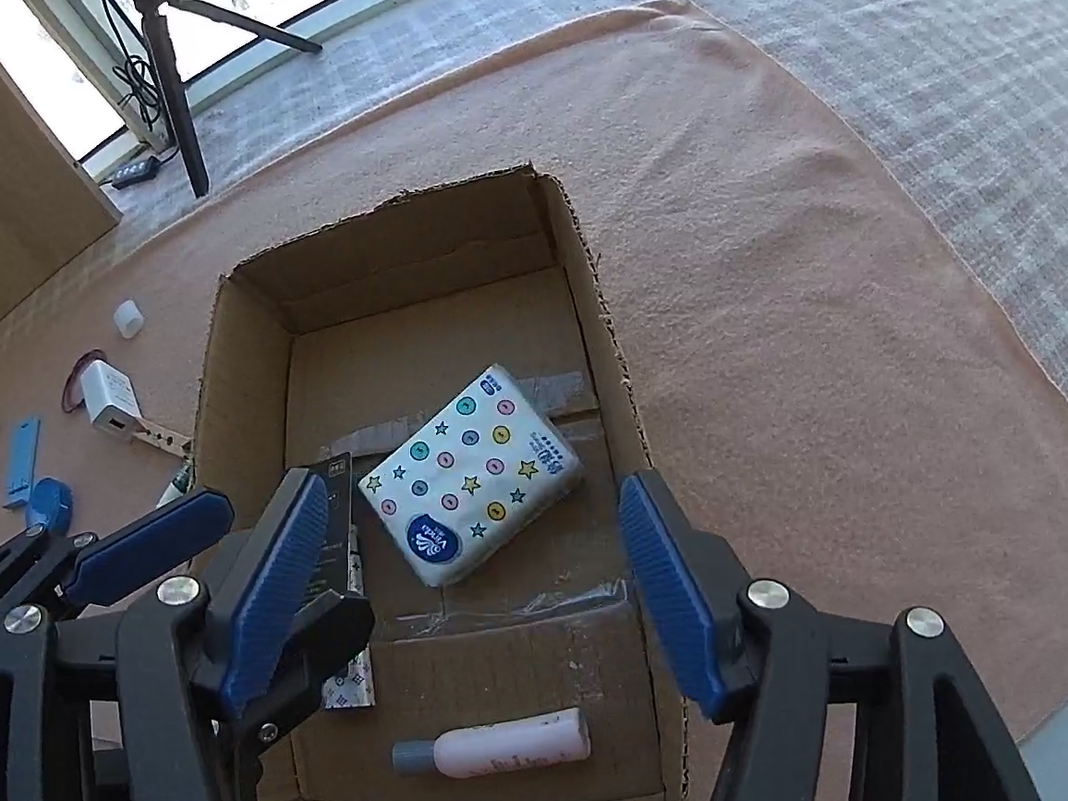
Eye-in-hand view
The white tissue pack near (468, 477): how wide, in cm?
7.5 cm, roughly.
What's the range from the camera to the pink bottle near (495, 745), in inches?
It's 6.3 in away.
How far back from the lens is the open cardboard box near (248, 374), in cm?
That's 26.3 cm.
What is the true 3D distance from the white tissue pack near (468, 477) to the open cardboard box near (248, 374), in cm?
Best guess: 12.5 cm.
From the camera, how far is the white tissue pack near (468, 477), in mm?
Roughly 209 mm.
